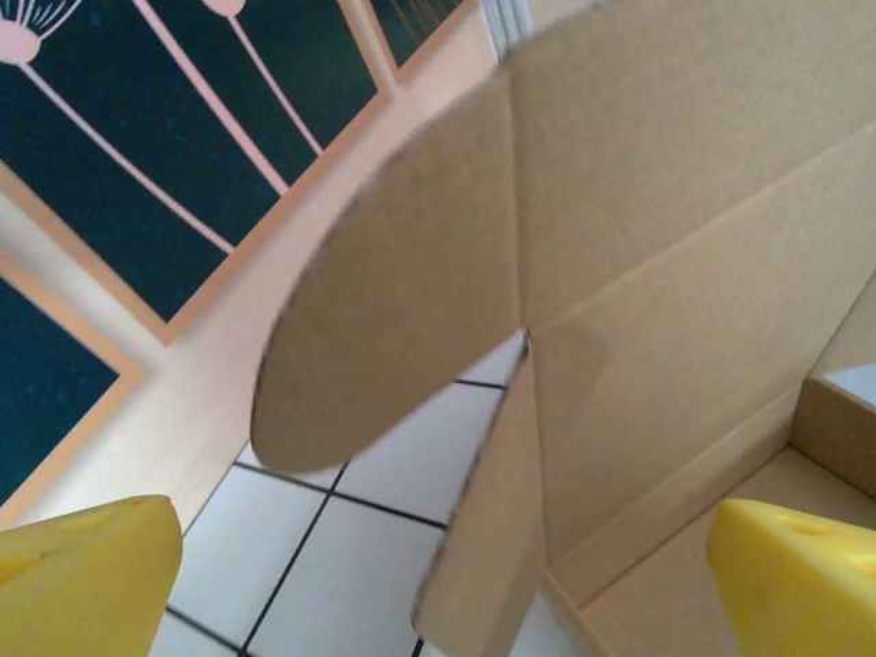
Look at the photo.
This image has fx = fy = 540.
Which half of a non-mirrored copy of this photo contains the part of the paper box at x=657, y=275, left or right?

right

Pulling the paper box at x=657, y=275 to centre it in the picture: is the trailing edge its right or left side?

right

